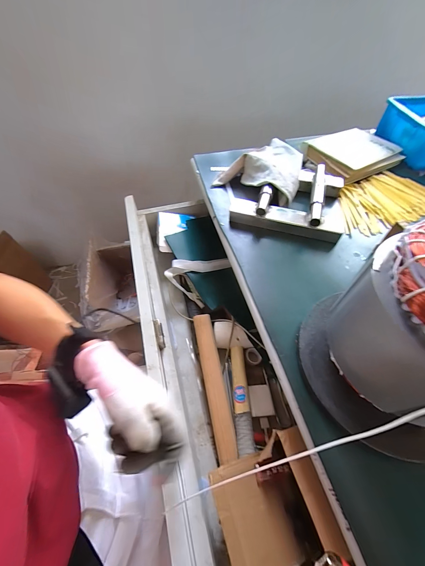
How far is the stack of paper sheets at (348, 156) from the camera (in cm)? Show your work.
Opposite edges: (315, 164), (396, 145)
Physical size ~ 19.6 cm
Size in the image = sqrt((396 - 315)**2 + (164 - 145)**2) = 83 px
Focal length ~ 240 px
Distance from the camera = focal length * physical size / size in the image = 240 * 19.6 / 83 = 56.7 cm
